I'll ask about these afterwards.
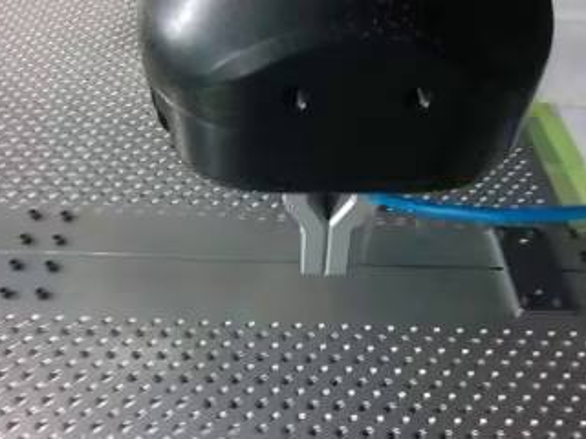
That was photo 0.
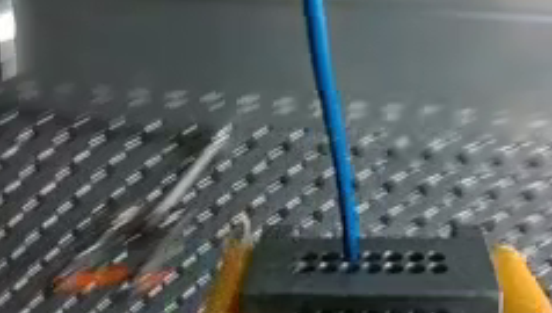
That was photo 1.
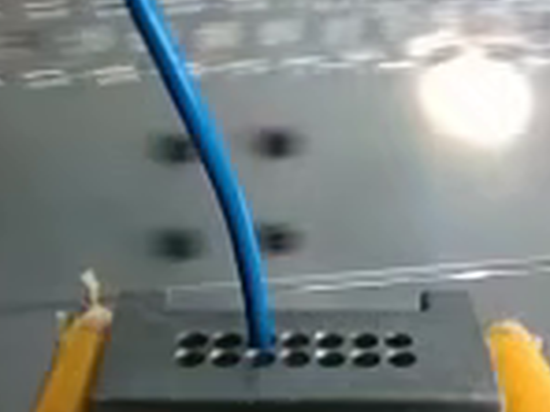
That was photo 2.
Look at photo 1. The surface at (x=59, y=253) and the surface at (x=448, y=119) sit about 24 cm from each other.
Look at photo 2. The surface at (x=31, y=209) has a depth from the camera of 34 cm.
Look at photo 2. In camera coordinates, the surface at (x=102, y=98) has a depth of 34 cm.
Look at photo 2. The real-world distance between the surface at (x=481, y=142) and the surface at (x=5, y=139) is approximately 15 cm.
